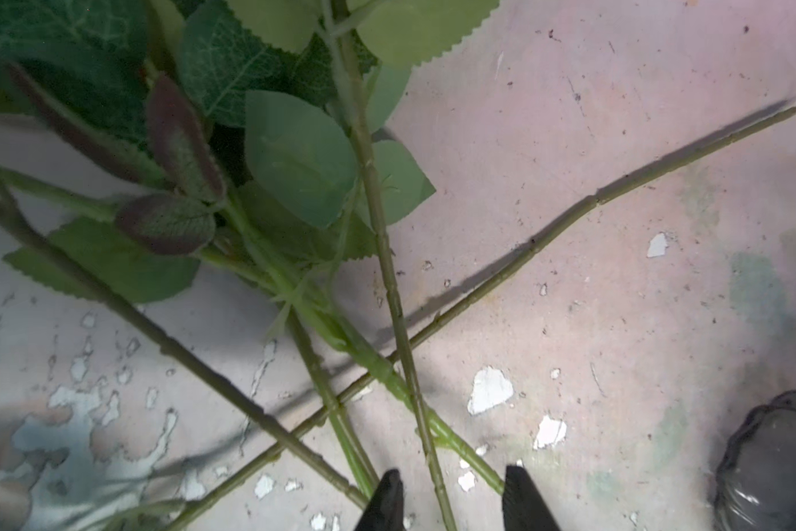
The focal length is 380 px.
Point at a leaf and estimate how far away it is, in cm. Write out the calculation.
Location: (301, 162)
Edge pixels: (264, 187), (326, 115)
Span in the image = sqrt((326 - 264)^2 + (187 - 115)^2) = 95 px
True span: about 2.8 cm
Depth = focal length * true span / span in the image = 380 * 2.8 / 95 = 11.2 cm
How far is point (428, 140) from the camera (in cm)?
15.4
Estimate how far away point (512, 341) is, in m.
0.168
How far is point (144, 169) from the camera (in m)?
0.100
